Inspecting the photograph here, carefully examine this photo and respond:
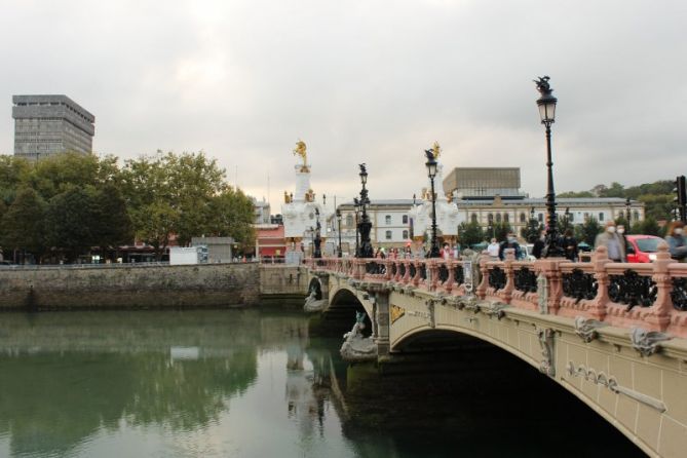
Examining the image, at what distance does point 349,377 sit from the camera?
19.6m

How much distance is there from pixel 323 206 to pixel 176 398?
102 feet

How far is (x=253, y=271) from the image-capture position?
1912 inches

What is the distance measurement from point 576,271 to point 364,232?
15.4 m

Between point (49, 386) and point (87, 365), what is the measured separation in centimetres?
414

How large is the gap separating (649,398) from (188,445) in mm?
12523

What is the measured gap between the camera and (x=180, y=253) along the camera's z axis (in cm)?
4981

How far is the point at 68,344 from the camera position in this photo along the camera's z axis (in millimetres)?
32062

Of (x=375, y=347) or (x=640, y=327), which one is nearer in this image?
(x=640, y=327)

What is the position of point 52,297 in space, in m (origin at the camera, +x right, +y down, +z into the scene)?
(-23.12, 5.43, 48.16)

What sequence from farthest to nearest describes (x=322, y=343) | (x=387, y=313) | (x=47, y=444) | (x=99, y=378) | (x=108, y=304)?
(x=108, y=304), (x=322, y=343), (x=99, y=378), (x=387, y=313), (x=47, y=444)

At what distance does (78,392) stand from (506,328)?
1727 centimetres

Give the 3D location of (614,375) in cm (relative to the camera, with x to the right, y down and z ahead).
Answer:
(303, 163, 676)

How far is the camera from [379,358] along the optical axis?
18594 millimetres

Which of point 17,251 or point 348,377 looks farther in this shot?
point 17,251

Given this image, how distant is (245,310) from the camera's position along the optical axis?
46.3 m

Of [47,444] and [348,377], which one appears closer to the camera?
[47,444]

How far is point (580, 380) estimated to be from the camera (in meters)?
7.61

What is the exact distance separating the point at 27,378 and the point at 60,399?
4.92 meters

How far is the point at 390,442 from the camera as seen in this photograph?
14.5 m

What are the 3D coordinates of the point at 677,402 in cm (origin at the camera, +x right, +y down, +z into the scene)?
(315, 163, 571)

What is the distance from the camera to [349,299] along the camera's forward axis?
106 feet

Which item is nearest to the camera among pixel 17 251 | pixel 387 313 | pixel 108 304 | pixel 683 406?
pixel 683 406
